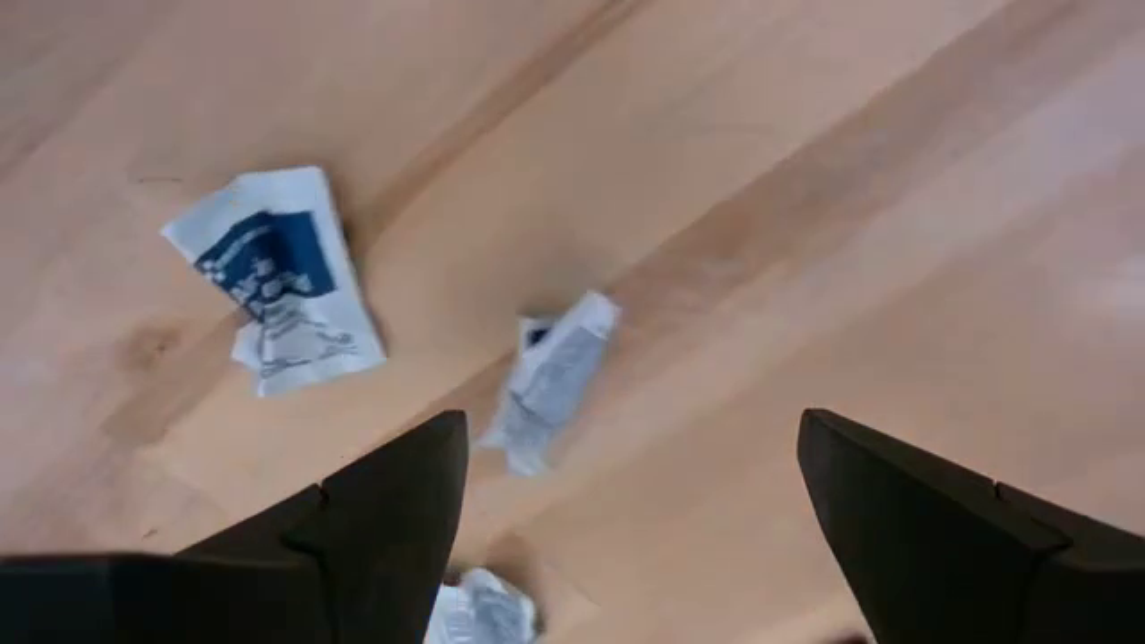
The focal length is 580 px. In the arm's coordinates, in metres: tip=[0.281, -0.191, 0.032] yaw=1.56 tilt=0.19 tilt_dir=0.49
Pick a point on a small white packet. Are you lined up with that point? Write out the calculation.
Small white packet: at (562, 346)
Spot straight below the gripper: (607, 342)
Offset right in the picture ≈ -0.011 m
Offset up in the picture ≈ 0.001 m
Picture right, in the arm's axes = (cos(yaw), sin(yaw)) = (cos(1.56), sin(1.56)) = (0.011, 1.000)
Picture up, in the arm's axes = (-sin(yaw), cos(yaw)) = (-1.000, 0.011)
Move = offset right × picture right + offset up × picture up = -0.011 × (0.011, 1.000) + 0.001 × (-1.000, 0.011) = (-0.001, -0.011) m
New position = tip + move = (0.281, -0.191) + (-0.001, -0.011) = (0.280, -0.202) m
Length of the move = √((-0.001)² + (-0.011)²) = 0.011 m
Lined up (within 0.02 m)? 0.011 < 0.02, so yes
